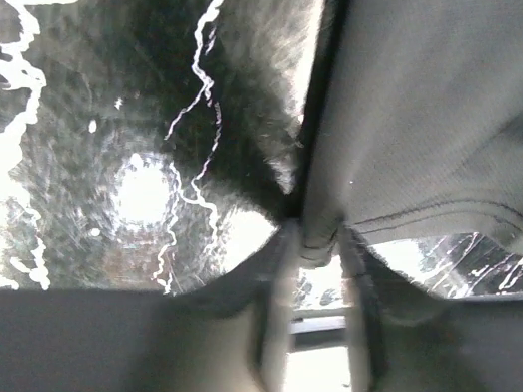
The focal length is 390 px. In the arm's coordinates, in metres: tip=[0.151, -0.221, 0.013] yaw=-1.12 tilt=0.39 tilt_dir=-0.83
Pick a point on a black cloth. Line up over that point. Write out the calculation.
Black cloth: at (483, 108)
Spot straight below the gripper: (313, 225)
Gap right in the picture ≈ 0.072 m
Gap up in the picture ≈ 0.034 m
Picture right, in the arm's axes = (cos(yaw), sin(yaw)) = (cos(-1.12), sin(-1.12)) = (0.436, -0.900)
Picture up, in the arm's axes = (-sin(yaw), cos(yaw)) = (0.900, 0.436)
Move = gap right × picture right + gap up × picture up = 0.072 × (0.436, -0.900) + 0.034 × (0.900, 0.436) = (0.062, -0.050) m
Goal = tip + move = (0.151, -0.221) + (0.062, -0.050) = (0.213, -0.271) m
Distance to move = √(0.062² + (-0.050)²) = 0.080 m
Already lined up (within 0.02 m)? 0.080 ≥ 0.02, so no
